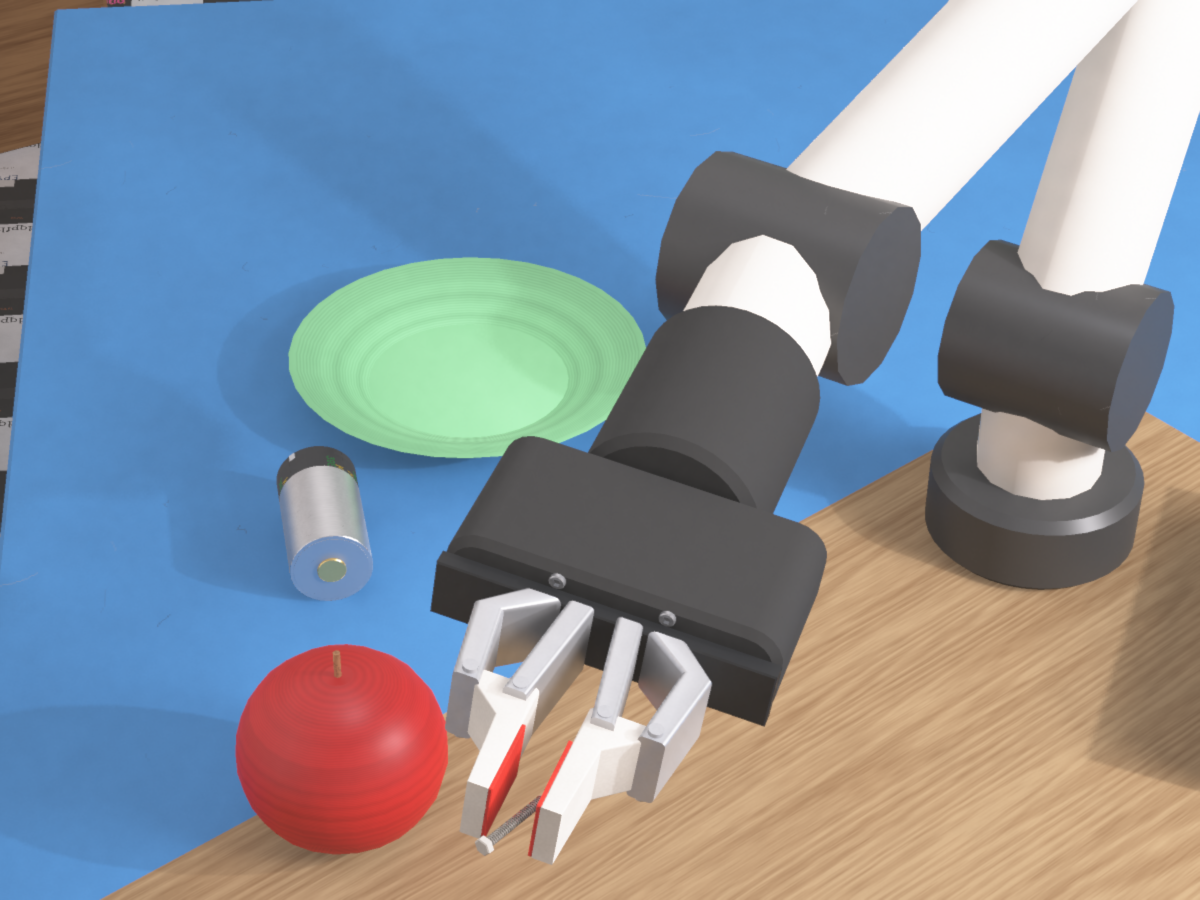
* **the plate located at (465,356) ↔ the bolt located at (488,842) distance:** 19.3in.
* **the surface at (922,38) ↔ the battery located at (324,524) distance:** 11.7in.
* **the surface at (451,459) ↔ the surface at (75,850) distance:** 10.4in.
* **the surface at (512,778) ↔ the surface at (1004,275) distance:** 14.4in.
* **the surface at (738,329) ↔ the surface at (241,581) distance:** 11.5in.
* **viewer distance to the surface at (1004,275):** 38.0in.
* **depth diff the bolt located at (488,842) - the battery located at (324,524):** -12.6in.
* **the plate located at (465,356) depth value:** 44.4in.
